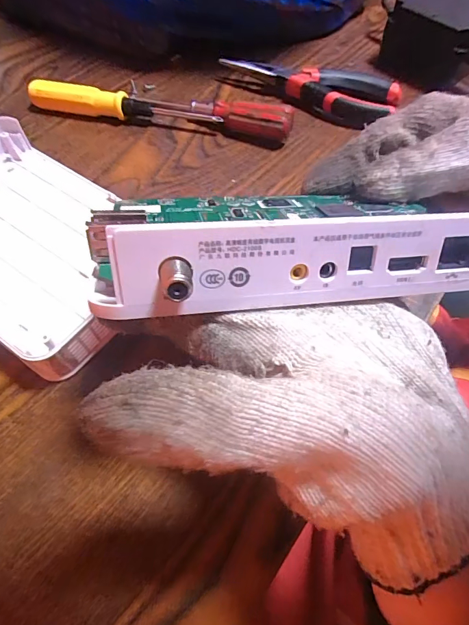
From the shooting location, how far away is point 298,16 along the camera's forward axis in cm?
37.4

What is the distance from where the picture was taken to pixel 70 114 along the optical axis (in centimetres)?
33.7

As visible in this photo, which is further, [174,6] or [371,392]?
[174,6]

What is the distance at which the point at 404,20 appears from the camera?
33.4cm

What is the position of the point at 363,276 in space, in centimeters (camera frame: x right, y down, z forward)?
(4.6, -1.3, 13.5)

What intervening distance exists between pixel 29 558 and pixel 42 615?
2.3 cm

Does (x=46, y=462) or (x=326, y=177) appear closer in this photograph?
(x=46, y=462)

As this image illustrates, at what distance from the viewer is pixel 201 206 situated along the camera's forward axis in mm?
208

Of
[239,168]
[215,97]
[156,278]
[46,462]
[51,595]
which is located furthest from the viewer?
[215,97]

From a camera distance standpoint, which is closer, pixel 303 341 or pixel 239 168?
pixel 303 341

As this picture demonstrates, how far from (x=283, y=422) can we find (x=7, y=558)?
0.16m

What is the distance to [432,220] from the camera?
0.13 metres

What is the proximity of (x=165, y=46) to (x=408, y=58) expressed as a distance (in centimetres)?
22.2

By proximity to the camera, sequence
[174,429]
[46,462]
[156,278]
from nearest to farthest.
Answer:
[174,429] → [156,278] → [46,462]

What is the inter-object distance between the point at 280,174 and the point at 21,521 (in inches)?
10.62

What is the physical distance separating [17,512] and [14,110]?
0.32m

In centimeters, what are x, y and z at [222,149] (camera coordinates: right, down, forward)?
(-0.8, -13.0, 31.8)

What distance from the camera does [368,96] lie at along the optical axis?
344 mm

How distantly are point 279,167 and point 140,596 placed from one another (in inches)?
11.15

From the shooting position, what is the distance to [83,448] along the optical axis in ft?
0.65

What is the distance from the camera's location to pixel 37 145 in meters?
0.32

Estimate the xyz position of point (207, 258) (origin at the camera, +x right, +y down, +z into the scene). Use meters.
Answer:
(-0.008, -0.016, 0.121)

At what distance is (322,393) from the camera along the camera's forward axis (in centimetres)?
10.9
